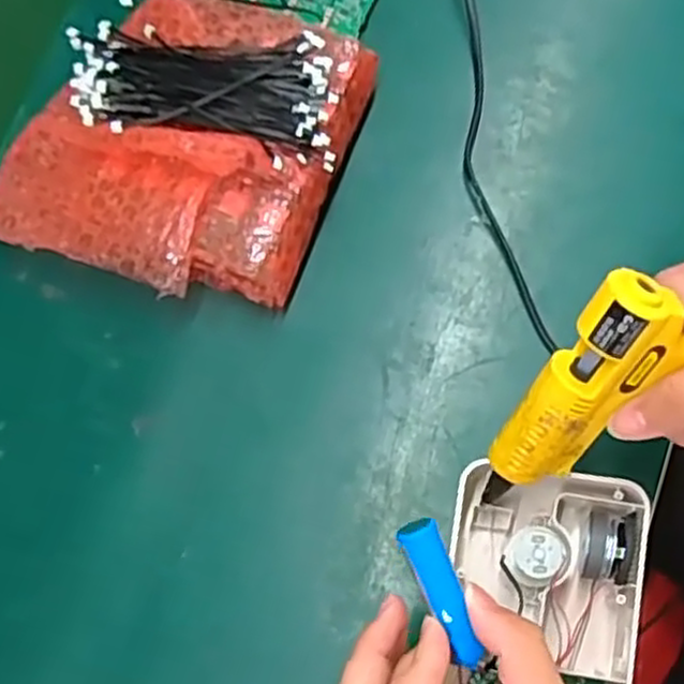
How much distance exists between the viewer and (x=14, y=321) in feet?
1.67

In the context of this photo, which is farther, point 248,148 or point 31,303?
point 31,303

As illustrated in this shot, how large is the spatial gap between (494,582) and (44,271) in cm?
32.5

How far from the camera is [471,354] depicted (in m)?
0.47

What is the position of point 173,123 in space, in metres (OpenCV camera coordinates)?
(-0.088, -0.115, 0.474)

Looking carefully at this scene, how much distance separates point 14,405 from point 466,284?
0.896 ft

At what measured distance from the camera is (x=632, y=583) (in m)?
0.38

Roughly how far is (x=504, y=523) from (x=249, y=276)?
7.82 inches

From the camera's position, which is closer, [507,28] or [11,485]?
[11,485]

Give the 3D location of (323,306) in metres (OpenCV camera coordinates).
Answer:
(-0.008, -0.018, 0.483)

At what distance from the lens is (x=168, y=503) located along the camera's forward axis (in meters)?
0.46

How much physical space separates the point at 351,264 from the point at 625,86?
207 mm

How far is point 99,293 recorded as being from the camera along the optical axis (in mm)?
508

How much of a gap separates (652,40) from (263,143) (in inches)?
10.22

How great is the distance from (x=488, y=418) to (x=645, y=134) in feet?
0.66

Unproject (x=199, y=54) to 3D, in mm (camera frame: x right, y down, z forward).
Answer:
(-77, -160, 499)

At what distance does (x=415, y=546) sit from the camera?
1.095 feet

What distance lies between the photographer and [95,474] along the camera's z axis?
18.56 inches

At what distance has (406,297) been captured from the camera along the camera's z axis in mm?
481

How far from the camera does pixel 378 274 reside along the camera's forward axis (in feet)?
1.60
